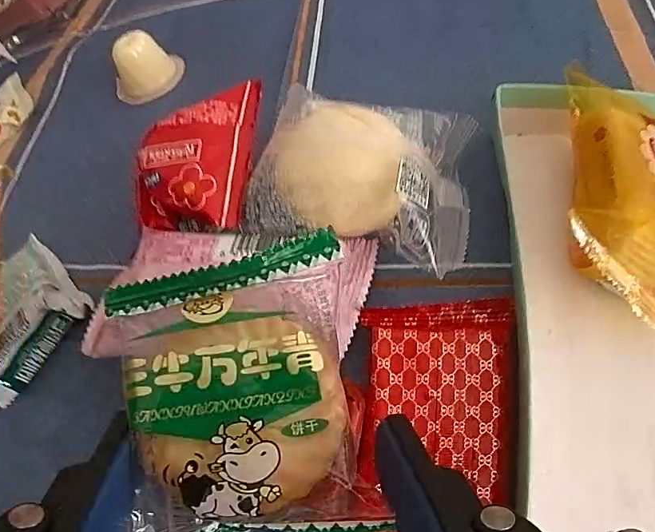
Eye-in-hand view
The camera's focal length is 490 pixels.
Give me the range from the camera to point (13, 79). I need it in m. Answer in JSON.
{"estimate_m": 0.318}

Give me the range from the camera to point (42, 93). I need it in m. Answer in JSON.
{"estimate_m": 0.319}

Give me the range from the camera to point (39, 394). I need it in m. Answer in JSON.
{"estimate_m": 0.200}

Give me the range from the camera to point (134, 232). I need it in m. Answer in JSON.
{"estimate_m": 0.235}

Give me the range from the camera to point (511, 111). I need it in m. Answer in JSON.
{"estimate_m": 0.209}

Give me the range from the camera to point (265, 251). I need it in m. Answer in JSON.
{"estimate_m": 0.125}

